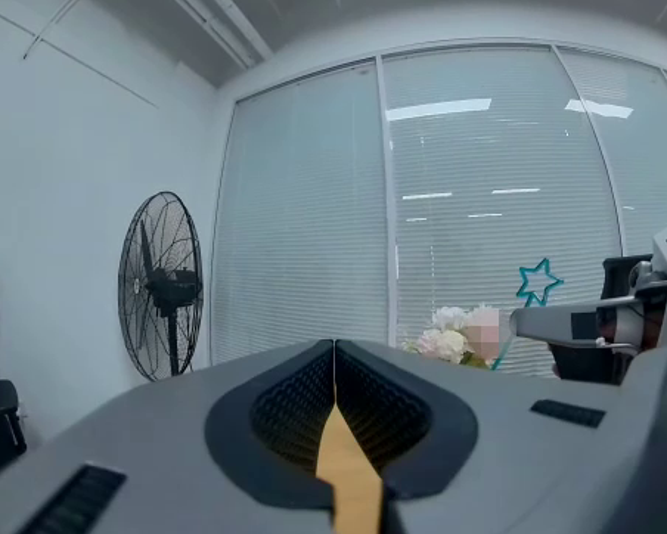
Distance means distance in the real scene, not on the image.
[INFO] point column 292, row 86 to point column 201, row 242 straight line: 1228 mm
[INFO] shallower of point column 313, row 121 and point column 428, row 196: Point column 428, row 196
[INFO] star position in the image: column 539, row 282
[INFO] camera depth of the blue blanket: Not visible
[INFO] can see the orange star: False
